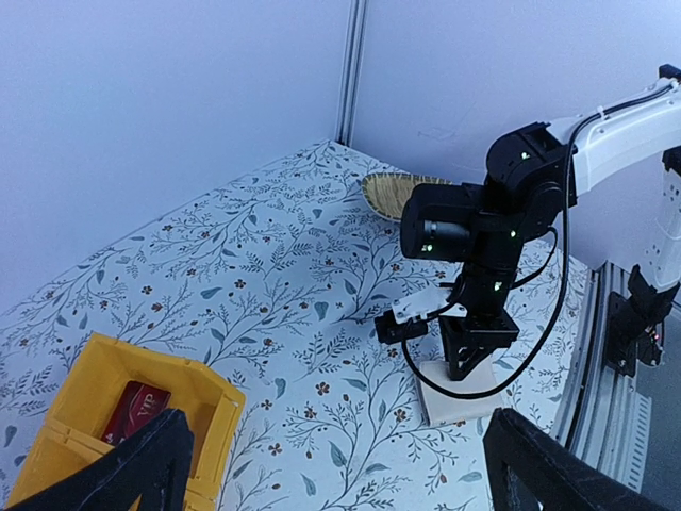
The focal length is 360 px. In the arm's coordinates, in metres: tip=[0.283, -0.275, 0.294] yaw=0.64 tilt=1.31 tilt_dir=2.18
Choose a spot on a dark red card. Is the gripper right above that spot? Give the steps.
Dark red card: at (143, 401)
Spot straight below the gripper: below the picture
Gap right in the picture ≈ -0.186 m
Gap up in the picture ≈ 0.111 m
Picture right, in the arm's axes = (cos(yaw), sin(yaw)) = (cos(0.64), sin(0.64)) = (0.802, 0.597)
Picture up, in the arm's axes = (-sin(yaw), cos(yaw)) = (-0.597, 0.802)
Move = gap right * picture right + gap up * picture up = -0.186 * (0.802, 0.597) + 0.111 * (-0.597, 0.802) = (-0.215, -0.022) m
Goal = tip + move = (0.283, -0.275) + (-0.215, -0.022) = (0.068, -0.297) m
Length of the move = sqrt((-0.215)^2 + (-0.022)^2) = 0.216 m
Lined up (within 0.02 m)? 0.216 >= 0.02, so no
